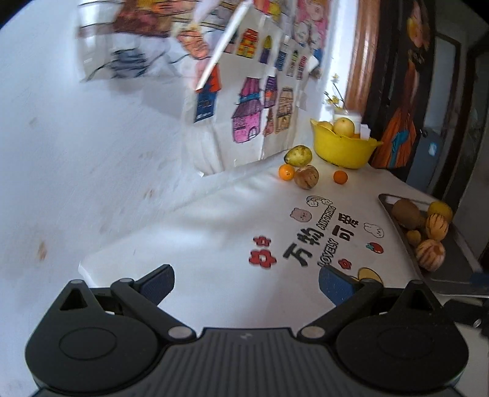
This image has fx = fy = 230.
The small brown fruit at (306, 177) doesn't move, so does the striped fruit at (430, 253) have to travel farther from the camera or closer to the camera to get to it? Farther
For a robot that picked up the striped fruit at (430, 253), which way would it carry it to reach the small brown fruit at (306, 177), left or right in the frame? Left
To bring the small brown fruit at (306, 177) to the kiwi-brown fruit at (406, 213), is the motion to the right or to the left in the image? Right
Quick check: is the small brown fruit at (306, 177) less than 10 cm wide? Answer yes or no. Yes
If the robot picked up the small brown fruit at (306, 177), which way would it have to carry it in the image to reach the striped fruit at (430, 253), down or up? Down
